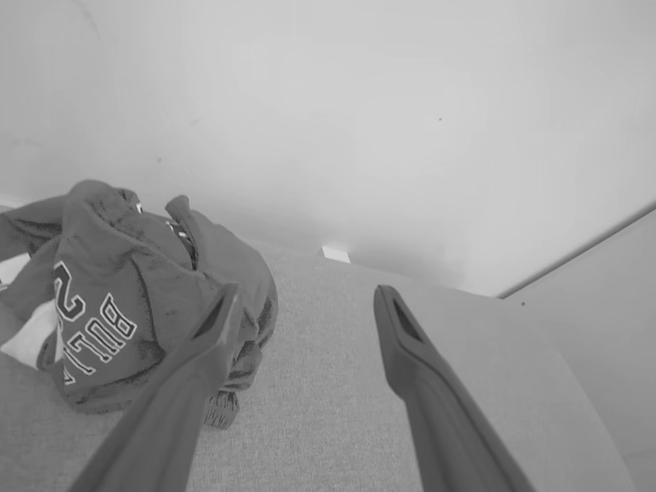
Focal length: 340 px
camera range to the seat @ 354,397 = 0.335 m
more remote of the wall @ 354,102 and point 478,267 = point 478,267
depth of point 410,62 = 0.464 m
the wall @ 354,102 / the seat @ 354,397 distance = 0.393 m
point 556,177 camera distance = 0.607 m
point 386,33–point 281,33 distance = 0.132 m
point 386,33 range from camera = 0.437 m
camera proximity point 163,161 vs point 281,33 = point 281,33
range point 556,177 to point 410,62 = 0.348 m
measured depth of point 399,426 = 0.332 m
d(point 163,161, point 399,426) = 0.485 m
